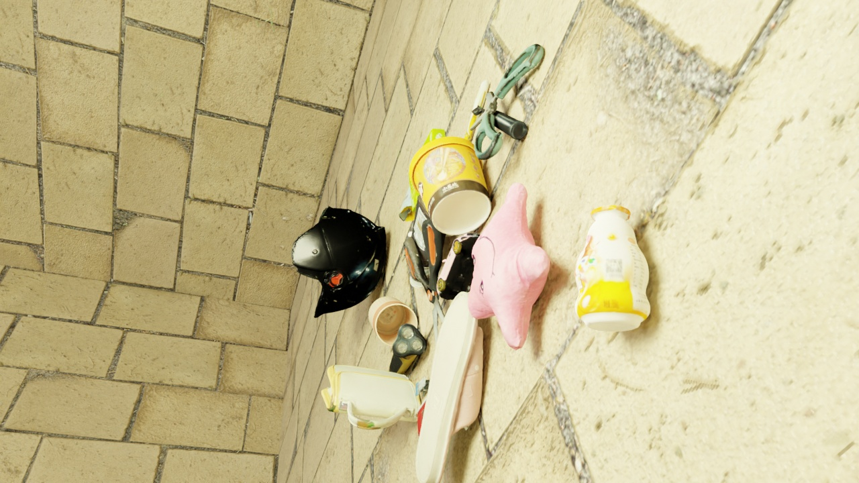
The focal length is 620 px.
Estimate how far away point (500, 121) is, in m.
0.935
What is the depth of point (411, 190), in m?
1.090
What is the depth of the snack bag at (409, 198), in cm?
125.1
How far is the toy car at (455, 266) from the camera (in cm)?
92.8
